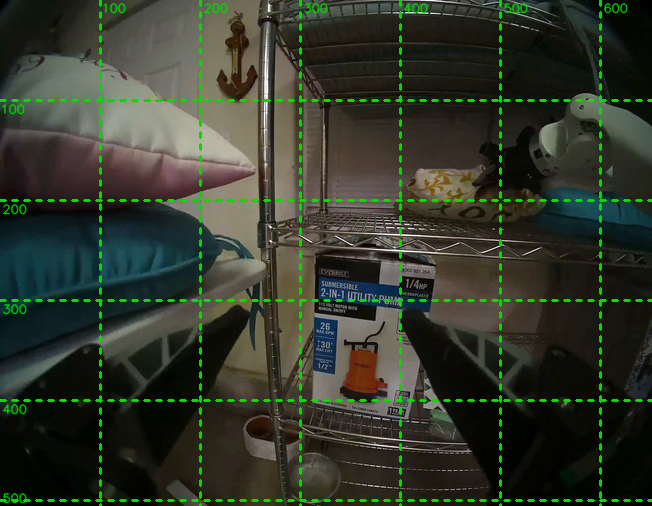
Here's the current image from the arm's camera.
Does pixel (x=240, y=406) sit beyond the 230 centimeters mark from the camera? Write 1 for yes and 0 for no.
0

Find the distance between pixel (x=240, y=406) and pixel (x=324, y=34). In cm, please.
~140.6 centimeters.

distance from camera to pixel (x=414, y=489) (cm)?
~66.1 centimeters.

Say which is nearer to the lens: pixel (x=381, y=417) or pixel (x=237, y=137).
Pixel (x=381, y=417).

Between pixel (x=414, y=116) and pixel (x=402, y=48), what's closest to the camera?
Pixel (x=402, y=48).

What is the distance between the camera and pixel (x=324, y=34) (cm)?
~40.7 centimeters.

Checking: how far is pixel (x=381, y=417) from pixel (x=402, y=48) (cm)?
~74.8 centimeters.

